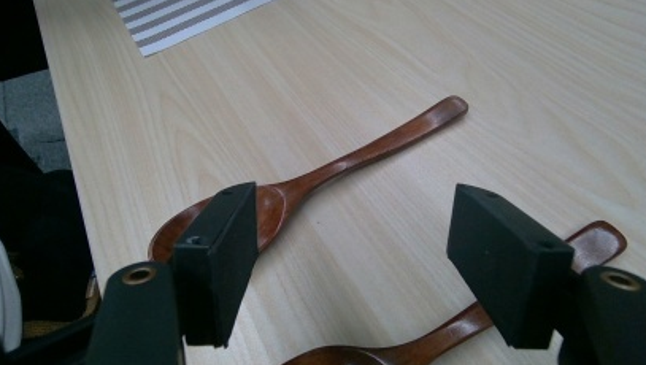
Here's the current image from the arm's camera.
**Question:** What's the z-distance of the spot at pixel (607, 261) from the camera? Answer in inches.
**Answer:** 5.8 in.

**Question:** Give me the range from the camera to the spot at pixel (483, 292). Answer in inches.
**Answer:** 3.3 in.

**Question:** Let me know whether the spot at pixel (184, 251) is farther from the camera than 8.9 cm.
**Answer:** No.

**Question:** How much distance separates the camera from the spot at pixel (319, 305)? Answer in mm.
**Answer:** 151 mm.

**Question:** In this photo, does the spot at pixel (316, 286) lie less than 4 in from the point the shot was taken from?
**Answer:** No.

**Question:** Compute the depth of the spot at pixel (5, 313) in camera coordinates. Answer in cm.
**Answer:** 19.7 cm.

